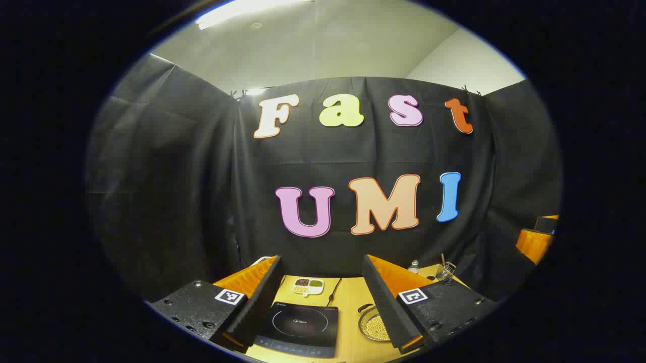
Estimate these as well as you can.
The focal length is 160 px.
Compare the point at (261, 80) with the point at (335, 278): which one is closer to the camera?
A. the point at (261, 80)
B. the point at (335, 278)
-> B
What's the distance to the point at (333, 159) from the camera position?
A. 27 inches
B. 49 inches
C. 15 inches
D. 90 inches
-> A
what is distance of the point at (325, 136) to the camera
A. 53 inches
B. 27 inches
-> B
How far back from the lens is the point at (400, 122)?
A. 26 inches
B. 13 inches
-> A
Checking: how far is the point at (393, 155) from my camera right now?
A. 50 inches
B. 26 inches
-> B
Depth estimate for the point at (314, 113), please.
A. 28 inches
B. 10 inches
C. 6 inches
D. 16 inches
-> A
